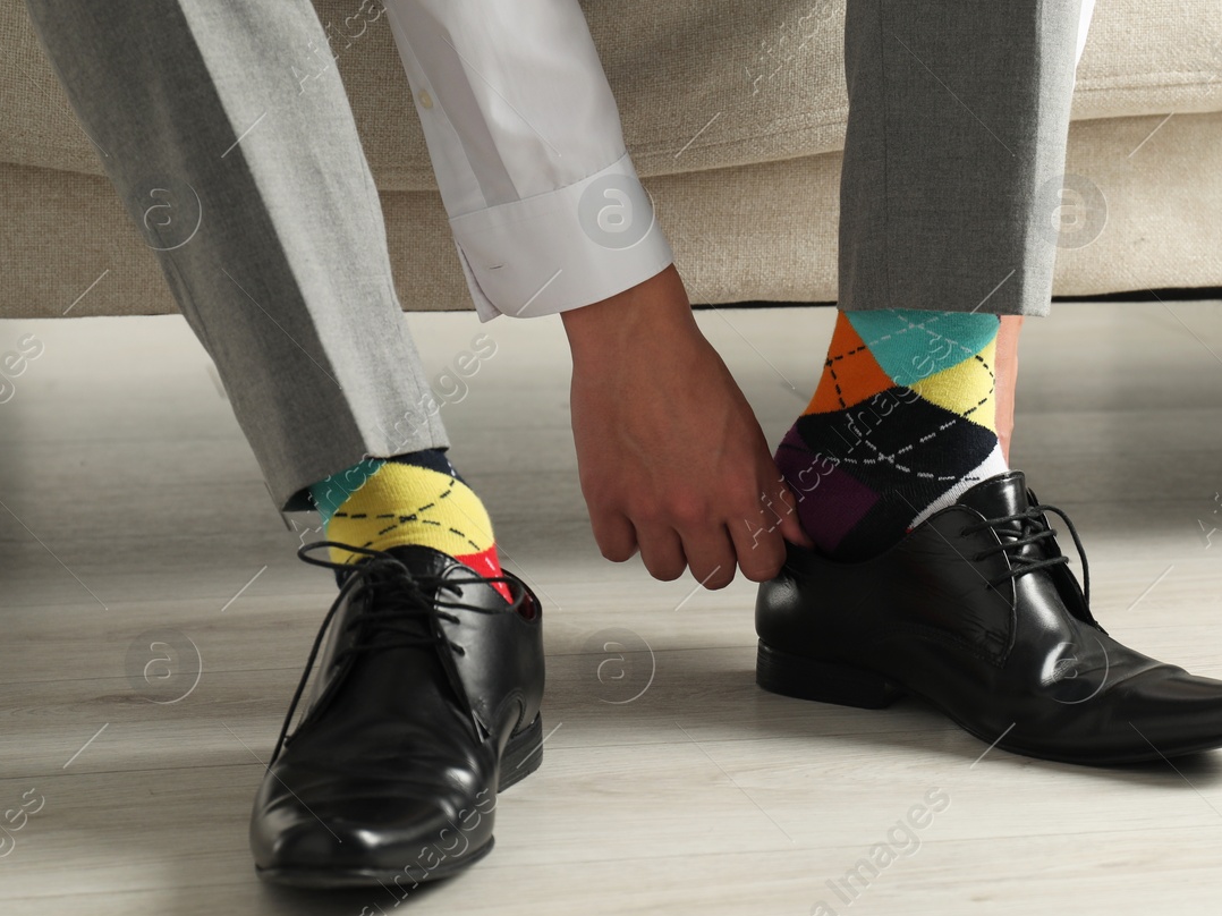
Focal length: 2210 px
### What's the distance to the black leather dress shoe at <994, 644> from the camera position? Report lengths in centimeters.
109 cm

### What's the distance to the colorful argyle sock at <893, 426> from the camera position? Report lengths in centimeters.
115 cm

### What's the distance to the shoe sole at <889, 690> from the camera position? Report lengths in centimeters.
115 cm

